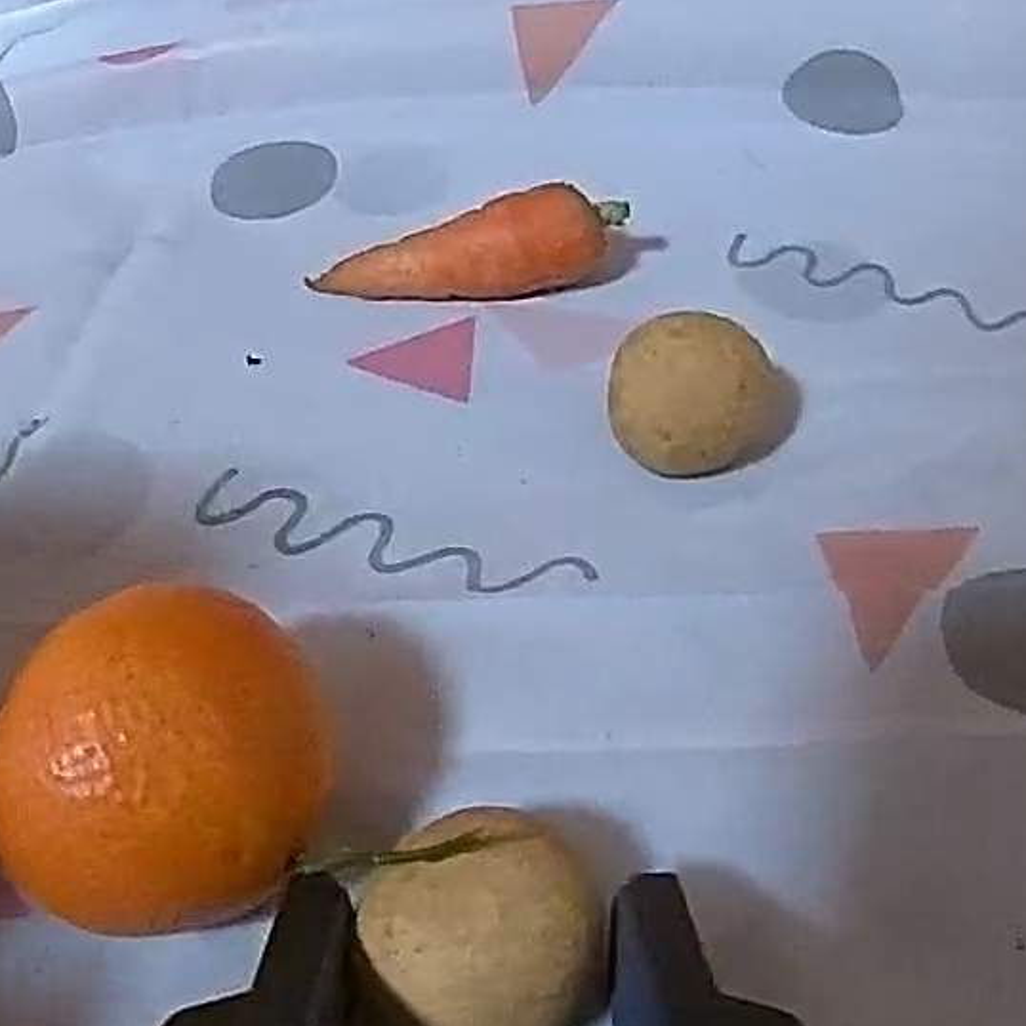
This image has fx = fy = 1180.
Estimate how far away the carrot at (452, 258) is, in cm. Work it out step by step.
Real size ≈ 6.3 cm
Edges: (314, 288), (624, 222)
Size in pixels = √((624 − 314)² + (288 − 222)²) = 317 px
Depth = focal length × real size / size in pixels = 1180 × 6.3 / 317 = 23.5 cm
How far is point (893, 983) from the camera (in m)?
0.119
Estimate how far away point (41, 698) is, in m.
0.118
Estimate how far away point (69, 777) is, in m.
0.115
